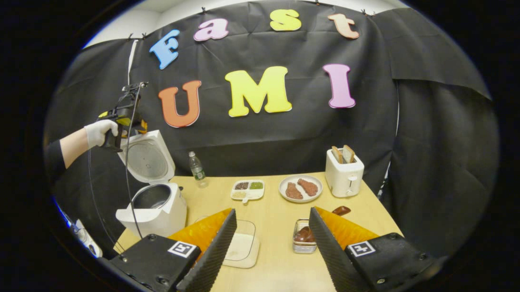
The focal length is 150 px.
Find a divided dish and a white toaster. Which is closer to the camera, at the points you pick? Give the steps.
Divided dish: at (247, 189), depth ~ 71.8 cm
White toaster: at (343, 177), depth ~ 53.9 cm
Compare the depths: 53.9 < 71.8
Closer: white toaster
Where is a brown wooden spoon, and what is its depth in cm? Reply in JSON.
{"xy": [341, 210], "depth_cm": 49.8}
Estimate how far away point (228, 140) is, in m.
0.87
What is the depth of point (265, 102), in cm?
81.8
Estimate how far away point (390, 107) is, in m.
0.78
